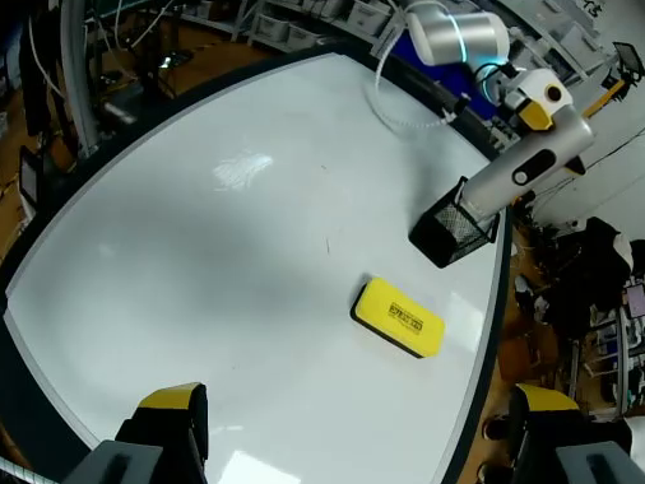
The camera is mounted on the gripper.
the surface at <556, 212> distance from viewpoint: 194.5 cm
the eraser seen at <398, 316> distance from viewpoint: 27.3 cm
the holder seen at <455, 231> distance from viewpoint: 31.5 cm
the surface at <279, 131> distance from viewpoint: 38.4 cm
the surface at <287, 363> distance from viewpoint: 23.9 cm
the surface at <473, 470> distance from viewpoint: 87.0 cm
